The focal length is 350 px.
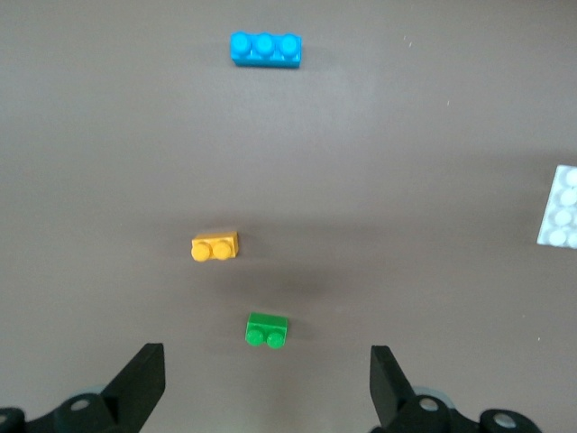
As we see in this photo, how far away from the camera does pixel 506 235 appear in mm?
561

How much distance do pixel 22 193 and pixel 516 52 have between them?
76.9 cm

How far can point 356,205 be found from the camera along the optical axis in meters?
0.546

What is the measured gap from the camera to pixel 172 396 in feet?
2.006

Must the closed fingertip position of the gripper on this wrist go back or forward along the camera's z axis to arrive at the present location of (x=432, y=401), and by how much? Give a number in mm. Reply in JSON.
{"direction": "back", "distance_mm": 62}

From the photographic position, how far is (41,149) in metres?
0.521

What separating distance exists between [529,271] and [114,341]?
70.6 centimetres

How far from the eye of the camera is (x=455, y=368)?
60.9 cm

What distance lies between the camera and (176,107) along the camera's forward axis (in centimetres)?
51.2

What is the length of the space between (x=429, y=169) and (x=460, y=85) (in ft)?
0.422

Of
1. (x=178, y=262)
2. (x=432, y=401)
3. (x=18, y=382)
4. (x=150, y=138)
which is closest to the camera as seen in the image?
(x=432, y=401)

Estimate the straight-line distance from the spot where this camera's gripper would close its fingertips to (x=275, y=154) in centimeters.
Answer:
39.9

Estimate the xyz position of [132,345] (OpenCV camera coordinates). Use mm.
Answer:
(-270, 212, 589)

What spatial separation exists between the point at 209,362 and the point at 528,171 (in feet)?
1.986

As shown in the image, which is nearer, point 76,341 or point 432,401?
point 432,401

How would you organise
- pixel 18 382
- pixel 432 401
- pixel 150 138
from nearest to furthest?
pixel 432 401, pixel 150 138, pixel 18 382

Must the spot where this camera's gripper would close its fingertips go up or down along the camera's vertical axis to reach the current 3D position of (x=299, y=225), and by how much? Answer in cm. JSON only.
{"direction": "up", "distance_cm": 5.4}

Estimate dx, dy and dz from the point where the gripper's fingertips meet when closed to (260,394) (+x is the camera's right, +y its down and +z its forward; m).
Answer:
(-0.045, 0.245, 0.449)

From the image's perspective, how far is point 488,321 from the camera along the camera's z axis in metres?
0.591

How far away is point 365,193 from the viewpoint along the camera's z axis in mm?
543

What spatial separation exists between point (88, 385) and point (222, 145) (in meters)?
0.478

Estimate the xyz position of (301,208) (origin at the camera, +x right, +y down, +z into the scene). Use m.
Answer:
(0.016, -0.018, 0.546)

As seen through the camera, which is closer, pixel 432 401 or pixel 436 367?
pixel 432 401

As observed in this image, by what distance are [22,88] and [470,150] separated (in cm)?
66.9

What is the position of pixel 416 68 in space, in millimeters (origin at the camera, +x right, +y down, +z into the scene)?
(182, -222, 507)

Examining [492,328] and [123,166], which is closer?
[123,166]

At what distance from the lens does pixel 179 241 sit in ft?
1.816
